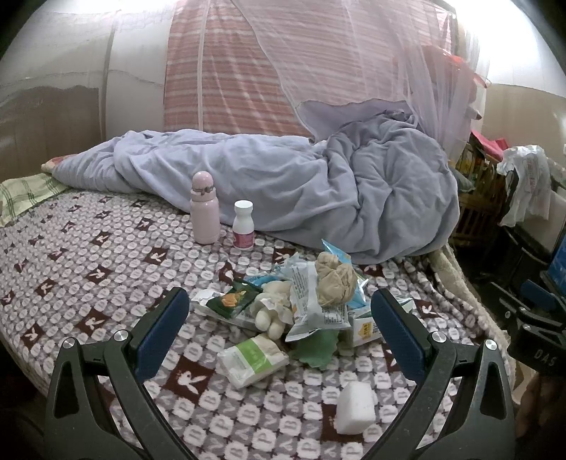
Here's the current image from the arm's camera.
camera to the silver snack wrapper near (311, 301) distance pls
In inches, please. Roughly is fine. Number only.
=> 10
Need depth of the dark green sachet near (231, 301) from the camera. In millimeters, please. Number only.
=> 285
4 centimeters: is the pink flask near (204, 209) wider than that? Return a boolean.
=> true
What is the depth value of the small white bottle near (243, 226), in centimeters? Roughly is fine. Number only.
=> 47
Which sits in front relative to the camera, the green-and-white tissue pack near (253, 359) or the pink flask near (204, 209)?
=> green-and-white tissue pack
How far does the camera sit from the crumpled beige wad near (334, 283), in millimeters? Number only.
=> 252
